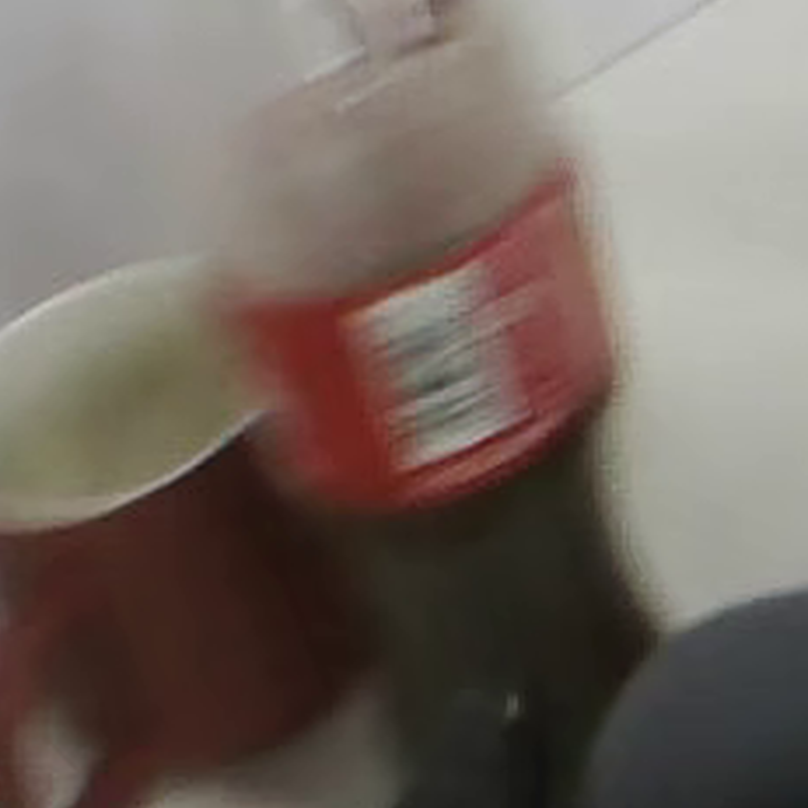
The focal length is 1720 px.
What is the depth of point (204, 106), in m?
0.247
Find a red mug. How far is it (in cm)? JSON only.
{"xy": [173, 620], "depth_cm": 34.4}
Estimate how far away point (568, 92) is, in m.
0.560
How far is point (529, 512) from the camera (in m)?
0.286
